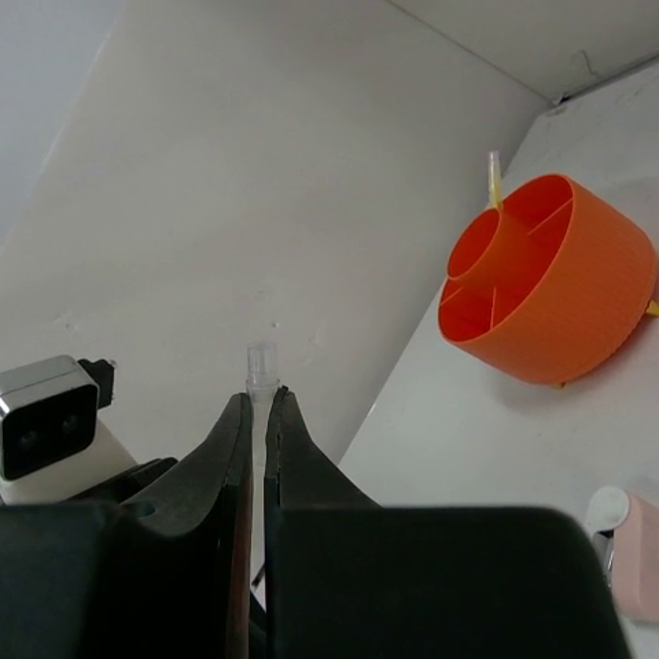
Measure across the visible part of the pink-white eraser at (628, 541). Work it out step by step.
Real size ≈ 6.2 cm
Endpoints: (628, 493), (628, 617)
Apparent size = 617 - 493 = 124 px
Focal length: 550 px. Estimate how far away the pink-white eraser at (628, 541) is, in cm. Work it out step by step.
Distance from the camera = focal length · real size / apparent size = 550 · 6.2 / 124 = 27.5 cm
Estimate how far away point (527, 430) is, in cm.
43.7
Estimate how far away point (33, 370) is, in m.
0.225
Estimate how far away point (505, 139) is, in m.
0.752
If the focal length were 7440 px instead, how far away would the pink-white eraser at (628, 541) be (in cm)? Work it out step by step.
Distance from the camera = focal length · real size / apparent size = 7440 · 6.2 / 124 = 372.0 cm
